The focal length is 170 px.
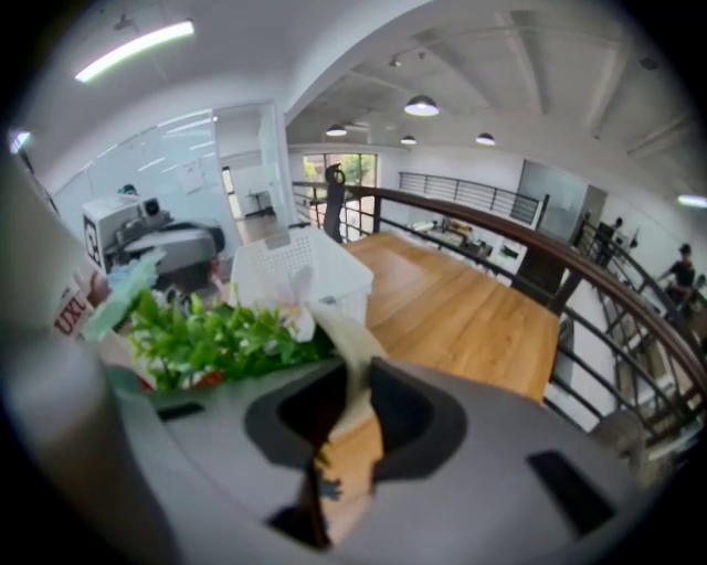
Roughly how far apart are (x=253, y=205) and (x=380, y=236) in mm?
5581

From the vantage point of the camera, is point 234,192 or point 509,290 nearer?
point 509,290

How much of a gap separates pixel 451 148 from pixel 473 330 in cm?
759.9

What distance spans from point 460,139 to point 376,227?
6486mm

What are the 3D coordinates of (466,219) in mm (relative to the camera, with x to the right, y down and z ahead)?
(534, -292, 711)

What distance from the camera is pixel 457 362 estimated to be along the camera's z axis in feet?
1.146

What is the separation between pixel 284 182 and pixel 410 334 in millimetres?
2937

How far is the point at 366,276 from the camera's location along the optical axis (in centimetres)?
30.5

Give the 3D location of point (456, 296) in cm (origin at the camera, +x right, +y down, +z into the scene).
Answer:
(34.7, 6.5, 53.5)

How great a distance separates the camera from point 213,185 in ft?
5.888

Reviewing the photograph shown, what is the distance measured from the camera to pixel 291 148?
4440 millimetres

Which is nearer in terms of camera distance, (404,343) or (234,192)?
(404,343)

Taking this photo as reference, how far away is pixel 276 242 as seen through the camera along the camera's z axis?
1.562 feet

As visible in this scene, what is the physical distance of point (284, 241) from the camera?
1.606 ft

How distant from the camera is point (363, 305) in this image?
31.5 cm

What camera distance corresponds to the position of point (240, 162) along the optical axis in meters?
3.841

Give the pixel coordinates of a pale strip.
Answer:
[359,366]

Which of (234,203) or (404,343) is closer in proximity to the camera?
(404,343)
